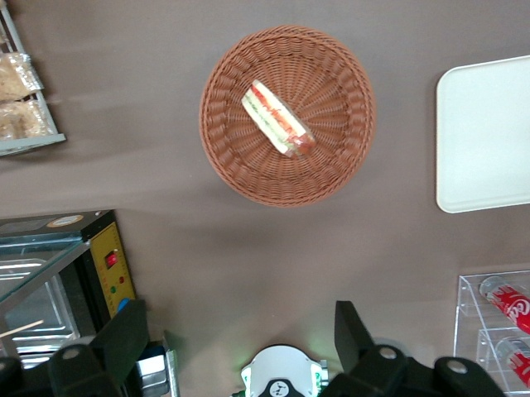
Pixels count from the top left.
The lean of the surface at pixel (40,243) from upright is 70 degrees.
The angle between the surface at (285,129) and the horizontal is 42 degrees.
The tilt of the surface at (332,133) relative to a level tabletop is 2 degrees.
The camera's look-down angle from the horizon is 73 degrees.
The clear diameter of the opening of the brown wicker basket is 27.3 centimeters.
